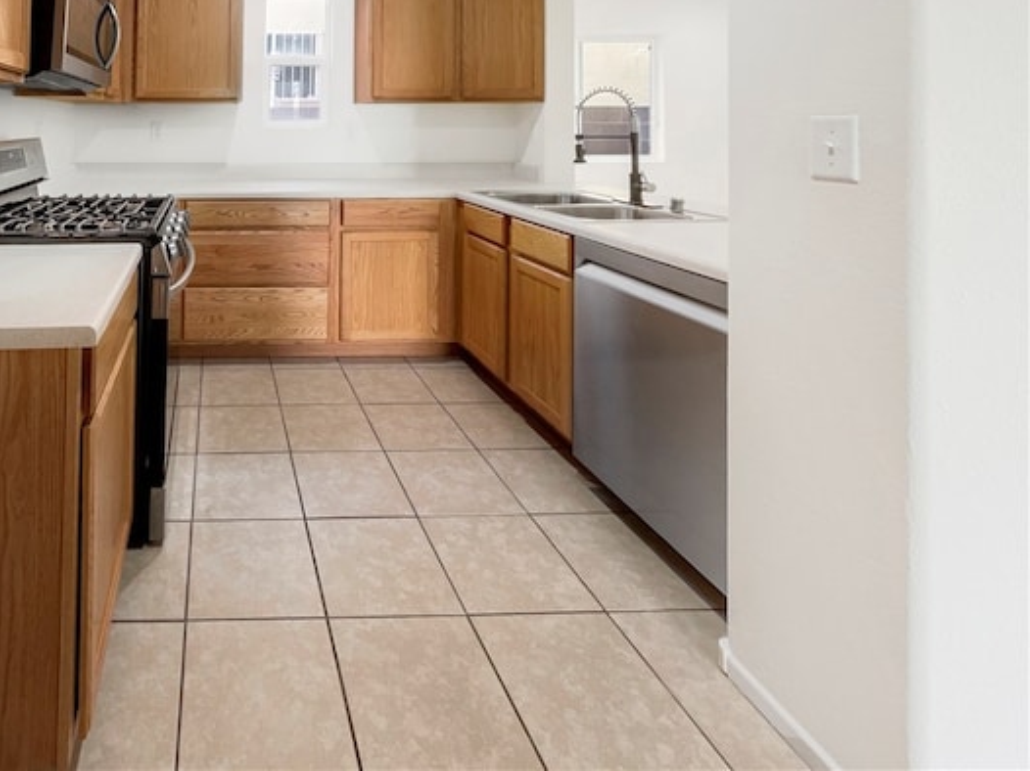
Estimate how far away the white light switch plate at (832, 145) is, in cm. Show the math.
Endpoints: (835, 116), (835, 182)
Real span ≈ 10.6 cm
Span in pixels = 182 − 116 = 66 px
Focal length ≈ 940 px
Distance = focal length × real span ÷ span in pixels = 940 × 10.6 ÷ 66 = 151.0 cm
